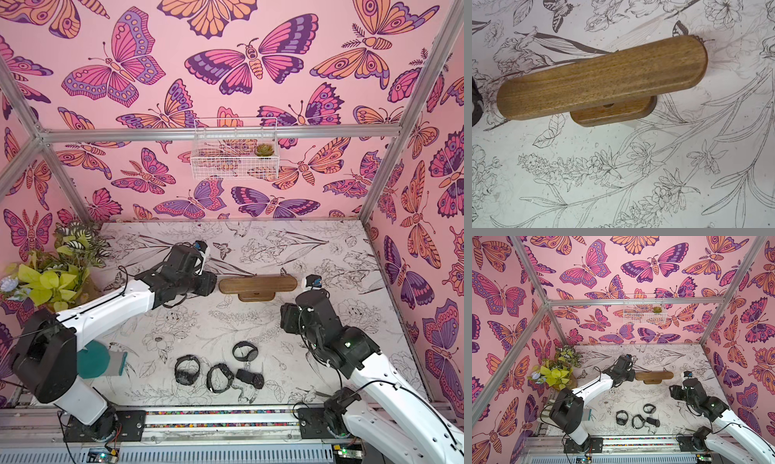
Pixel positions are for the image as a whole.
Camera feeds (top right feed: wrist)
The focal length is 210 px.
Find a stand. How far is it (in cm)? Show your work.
Pixel: (603, 78)
Edge pixels: (503, 115), (706, 65)
Span in the image = √((706 - 503)² + (115 - 65)²) = 209 px
Real span ≈ 24.3 cm
Distance = focal length · real span / span in the image = 210 · 24.3 / 209 = 24.4 cm
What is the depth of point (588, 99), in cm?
23.2
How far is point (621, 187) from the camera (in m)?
0.272
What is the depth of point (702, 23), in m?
0.308
